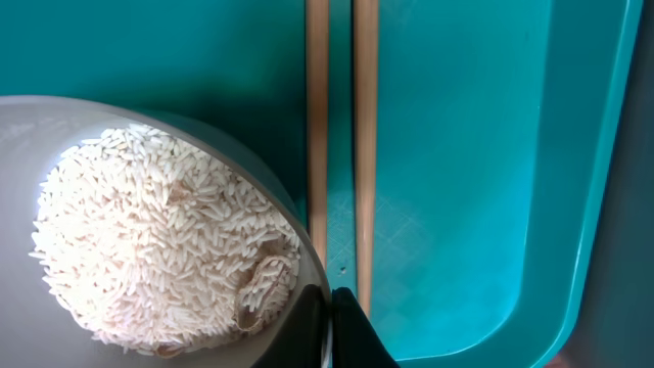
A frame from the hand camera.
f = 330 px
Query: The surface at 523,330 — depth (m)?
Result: I'd say 0.145 metres.
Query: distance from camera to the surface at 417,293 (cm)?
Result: Around 14.2 centimetres.
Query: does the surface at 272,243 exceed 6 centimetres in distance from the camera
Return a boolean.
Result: True
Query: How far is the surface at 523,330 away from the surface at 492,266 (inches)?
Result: Just about 1.4 inches.
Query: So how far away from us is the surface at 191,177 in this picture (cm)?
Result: Somewhere near 10.7 centimetres.
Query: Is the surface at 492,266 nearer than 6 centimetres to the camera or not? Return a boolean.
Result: False
